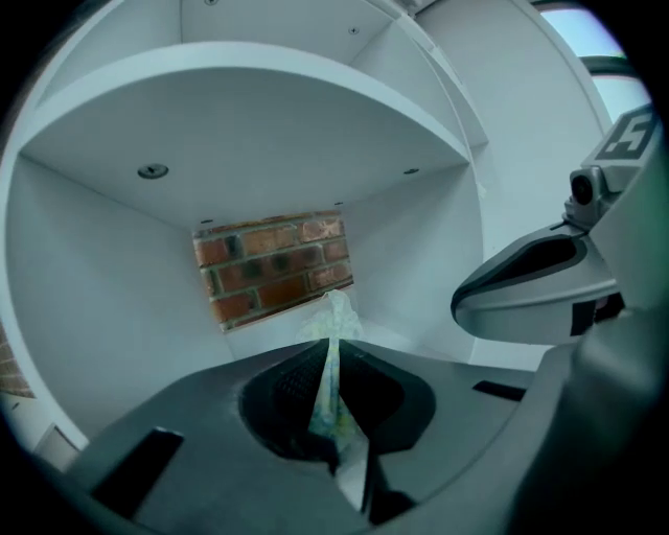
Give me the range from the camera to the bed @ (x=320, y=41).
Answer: Bed not visible.
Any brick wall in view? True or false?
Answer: True.
